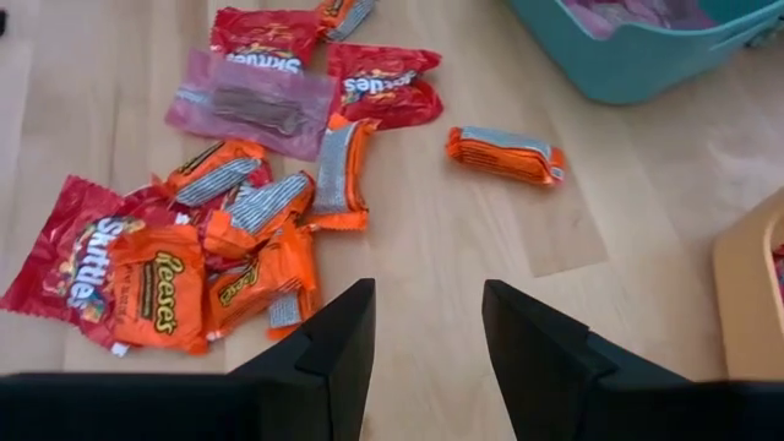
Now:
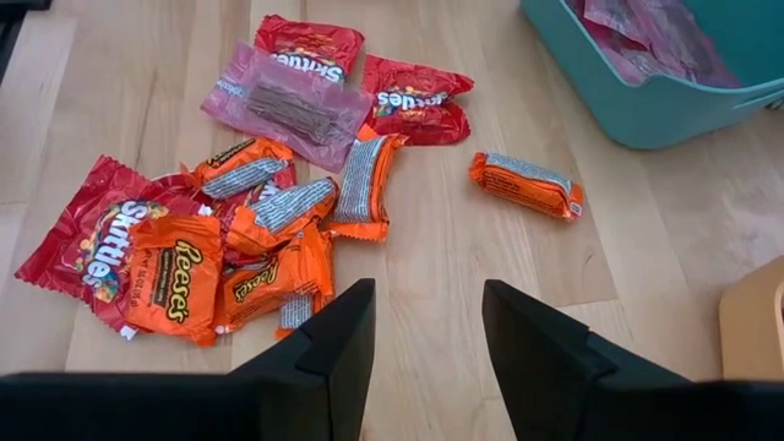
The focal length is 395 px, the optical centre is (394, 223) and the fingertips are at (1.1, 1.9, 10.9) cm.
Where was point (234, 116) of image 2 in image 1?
[200, 124]
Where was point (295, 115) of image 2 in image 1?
[261, 112]
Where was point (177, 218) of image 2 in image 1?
[153, 230]
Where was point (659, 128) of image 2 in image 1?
[635, 80]
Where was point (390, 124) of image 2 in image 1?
[360, 109]
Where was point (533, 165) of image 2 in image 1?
[509, 133]
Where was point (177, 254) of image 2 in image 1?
[158, 266]
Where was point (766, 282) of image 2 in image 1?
[756, 226]
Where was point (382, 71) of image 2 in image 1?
[347, 57]
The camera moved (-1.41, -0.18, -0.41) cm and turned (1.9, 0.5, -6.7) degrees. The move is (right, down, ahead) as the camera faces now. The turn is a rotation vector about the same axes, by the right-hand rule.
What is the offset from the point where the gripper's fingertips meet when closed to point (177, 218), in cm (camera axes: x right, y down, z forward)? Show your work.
In image 1: (153, 230)
Lens distortion: small
Without the rotation = (153, 230) rotated by (-1.9, -0.5, 6.7) degrees = (148, 215)
Parallax in x = 148 - 177 = -29 px
Pixels from centre = 148 - 394 = -246 px
Depth = (focal length * move right - pixels from centre * move ahead) / parallax = (395 * (-1.41) - (-246) * (-0.41)) / (-29) = (-556.95 - 100.86) / (-29) = -657.81 / (-29) = 22.7 cm
Right of the camera = (x - centre x) * depth / focal length = (177 - 394) * 22.7 / 395 = -12.5 cm
Down from the camera = (y - centre y) * depth / focal length = (218 - 223) * 22.7 / 395 = -0.3 cm
From the fingertips = (right, down, depth) - fingertips = (-12.5, -0.3, 22.7) - (1.1, 1.9, 10.9) = (-13.6, -2.2, 11.8) cm
Between the fingers? no
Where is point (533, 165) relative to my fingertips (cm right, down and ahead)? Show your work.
In image 1: (509, 133)
Lens distortion: small
Without the rotation = (509, 133) rotated by (-1.9, -0.5, 6.7) degrees = (513, 161)
Parallax in x = 513 - 533 = -20 px
Pixels from centre = 513 - 394 = 119 px
Depth = (focal length * move right - pixels from centre * move ahead) / parallax = (395 * (-1.41) - 119 * (-0.41)) / (-20) = (-556.95 - (-48.79)) / (-20) = -508.16 / (-20) = 25.4 cm
Right of the camera = (x - centre x) * depth / focal length = (533 - 394) * 25.4 / 395 = 8.9 cm
Down from the camera = (y - centre y) * depth / focal length = (165 - 223) * 25.4 / 395 = -3.7 cm
From the fingertips = (right, down, depth) - fingertips = (8.9, -3.7, 25.4) - (1.1, 1.9, 10.9) = (7.8, -5.6, 14.5) cm
Between the fingers? no
